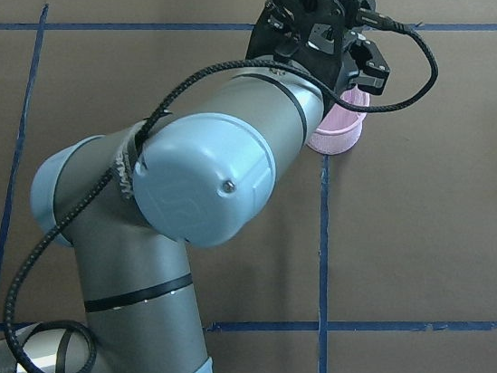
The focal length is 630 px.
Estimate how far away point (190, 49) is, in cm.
88.5
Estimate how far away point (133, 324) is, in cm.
41.9
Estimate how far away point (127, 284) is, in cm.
42.2
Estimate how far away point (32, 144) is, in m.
0.830
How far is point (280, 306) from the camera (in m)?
0.762
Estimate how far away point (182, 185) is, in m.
0.369
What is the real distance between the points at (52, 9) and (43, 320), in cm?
42.0
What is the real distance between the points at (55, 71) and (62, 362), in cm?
53.7
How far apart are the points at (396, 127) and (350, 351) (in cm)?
28.6
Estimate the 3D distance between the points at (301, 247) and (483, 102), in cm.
31.1
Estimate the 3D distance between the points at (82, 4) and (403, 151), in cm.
49.9
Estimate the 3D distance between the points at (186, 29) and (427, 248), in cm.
44.6
